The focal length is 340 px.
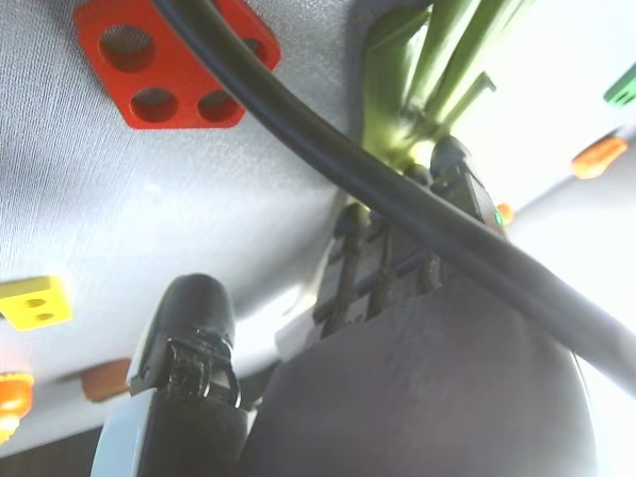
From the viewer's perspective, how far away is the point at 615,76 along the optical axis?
0.215 metres

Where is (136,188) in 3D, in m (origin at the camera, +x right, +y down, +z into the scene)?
(-0.072, -0.020, 0.142)

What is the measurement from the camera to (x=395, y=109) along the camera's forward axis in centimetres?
13.3

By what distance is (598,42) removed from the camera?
172 millimetres

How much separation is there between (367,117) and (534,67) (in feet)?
0.333

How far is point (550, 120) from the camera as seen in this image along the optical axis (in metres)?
0.239

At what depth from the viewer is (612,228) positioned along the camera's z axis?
0.415 m

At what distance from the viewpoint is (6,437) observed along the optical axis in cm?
25.2

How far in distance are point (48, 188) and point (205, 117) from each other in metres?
0.063

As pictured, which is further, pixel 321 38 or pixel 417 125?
pixel 417 125

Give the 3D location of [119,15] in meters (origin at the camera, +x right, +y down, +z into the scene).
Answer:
(-0.044, -0.050, 0.081)

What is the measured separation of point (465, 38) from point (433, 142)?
42 mm

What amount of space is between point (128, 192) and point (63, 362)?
0.218 metres

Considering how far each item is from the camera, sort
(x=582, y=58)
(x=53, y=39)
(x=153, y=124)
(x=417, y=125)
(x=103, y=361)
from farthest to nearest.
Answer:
(x=103, y=361)
(x=582, y=58)
(x=417, y=125)
(x=153, y=124)
(x=53, y=39)

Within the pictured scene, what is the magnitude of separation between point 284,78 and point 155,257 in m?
0.124

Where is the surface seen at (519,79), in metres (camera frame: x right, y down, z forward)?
(0.105, -0.083, 0.177)

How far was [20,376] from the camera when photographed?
259 millimetres

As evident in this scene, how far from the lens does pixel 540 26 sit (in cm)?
14.6

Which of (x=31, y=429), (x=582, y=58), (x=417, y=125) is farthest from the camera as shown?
(x=31, y=429)

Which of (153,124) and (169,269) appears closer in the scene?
(153,124)

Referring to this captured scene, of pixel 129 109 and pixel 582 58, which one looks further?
pixel 582 58

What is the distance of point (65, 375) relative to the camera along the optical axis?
0.307m

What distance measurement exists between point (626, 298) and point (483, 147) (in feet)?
1.228
